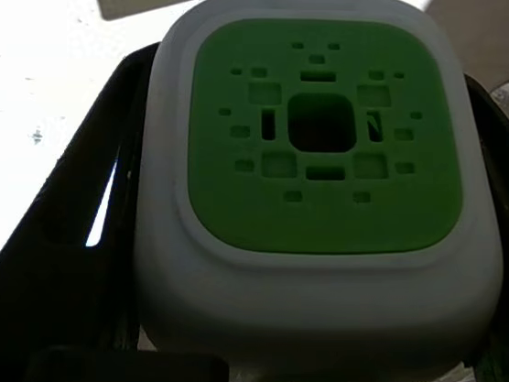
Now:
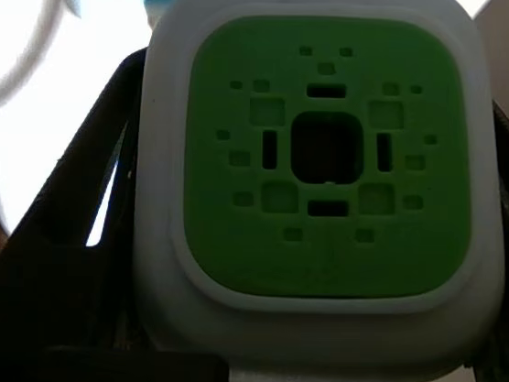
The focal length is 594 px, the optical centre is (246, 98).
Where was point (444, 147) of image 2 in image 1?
on the gripper
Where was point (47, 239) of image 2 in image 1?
on the gripper
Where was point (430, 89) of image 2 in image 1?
on the gripper
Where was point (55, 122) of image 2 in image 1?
out of view
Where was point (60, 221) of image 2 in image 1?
on the gripper
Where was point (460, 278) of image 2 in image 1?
on the gripper
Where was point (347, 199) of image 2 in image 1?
on the gripper
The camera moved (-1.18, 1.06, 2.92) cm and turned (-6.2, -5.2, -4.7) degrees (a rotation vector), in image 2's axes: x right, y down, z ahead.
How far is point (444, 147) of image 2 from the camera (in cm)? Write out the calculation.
Match in image 1: it moves with the camera, so can't triangulate
Estimated depth ≈ 7.8 cm
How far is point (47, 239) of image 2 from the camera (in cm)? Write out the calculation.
Match in image 1: it moves with the camera, so can't triangulate
Estimated depth ≈ 7.7 cm
